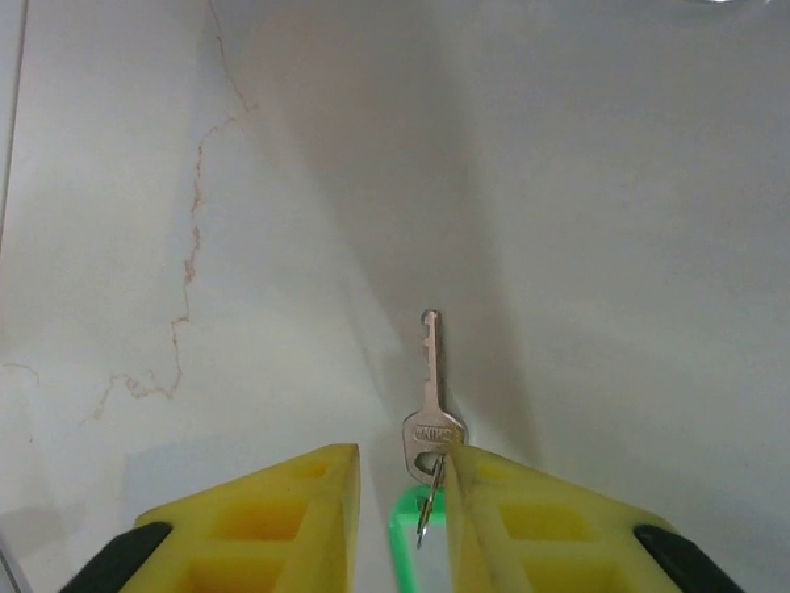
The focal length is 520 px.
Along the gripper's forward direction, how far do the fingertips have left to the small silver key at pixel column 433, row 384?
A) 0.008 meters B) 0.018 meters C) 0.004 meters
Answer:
B) 0.018 meters
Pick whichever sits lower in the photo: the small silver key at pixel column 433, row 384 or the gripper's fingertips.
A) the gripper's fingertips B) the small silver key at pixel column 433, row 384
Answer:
A) the gripper's fingertips
